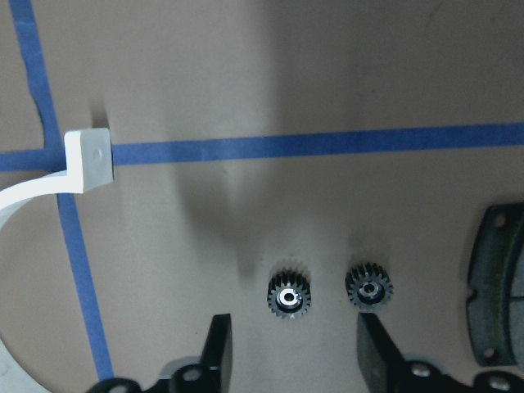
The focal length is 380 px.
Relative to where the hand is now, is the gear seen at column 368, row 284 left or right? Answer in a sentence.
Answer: Aligning the TCP with the gear seen at column 368, row 284 requires a shift to the right.
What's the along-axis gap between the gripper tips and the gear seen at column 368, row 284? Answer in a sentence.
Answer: The along-axis distance from the fingertips to the gear seen at column 368, row 284 works out to 0.040 m.
